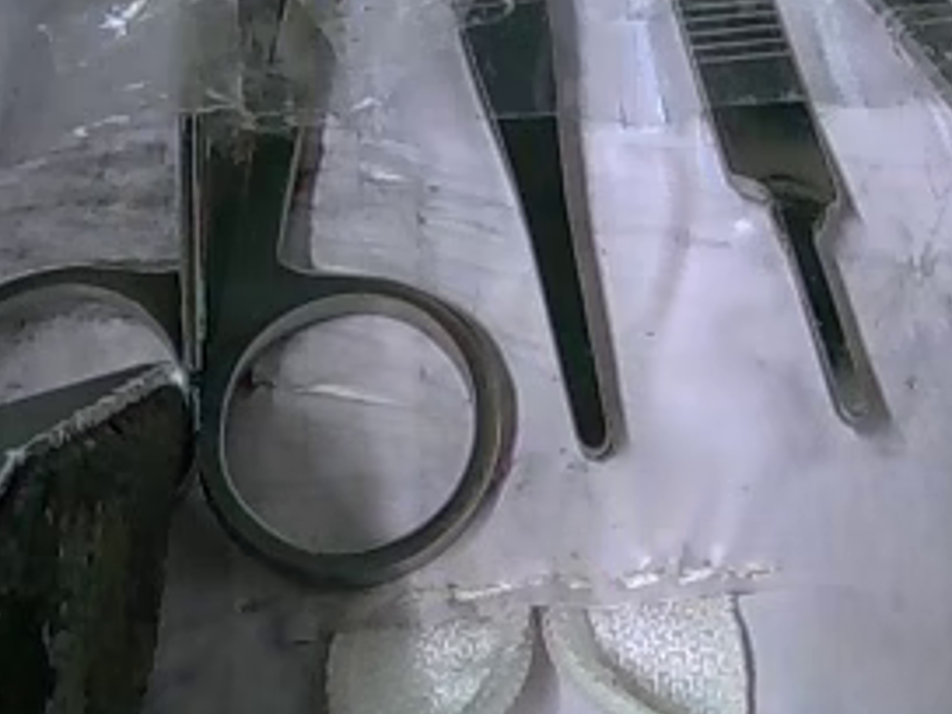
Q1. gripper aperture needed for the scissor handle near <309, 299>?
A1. 2.3 cm wide.

